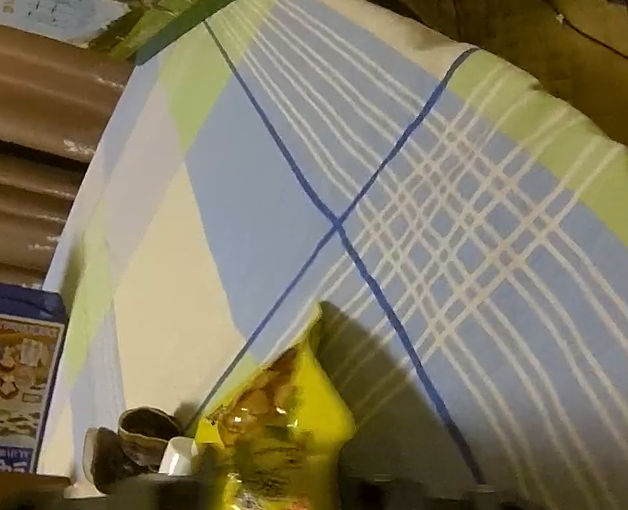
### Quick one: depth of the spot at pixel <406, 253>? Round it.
approx. 18 cm

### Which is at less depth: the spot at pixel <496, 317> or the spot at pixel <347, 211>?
the spot at pixel <496, 317>

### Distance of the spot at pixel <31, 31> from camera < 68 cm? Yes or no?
yes

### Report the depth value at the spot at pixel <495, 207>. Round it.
approx. 15 cm

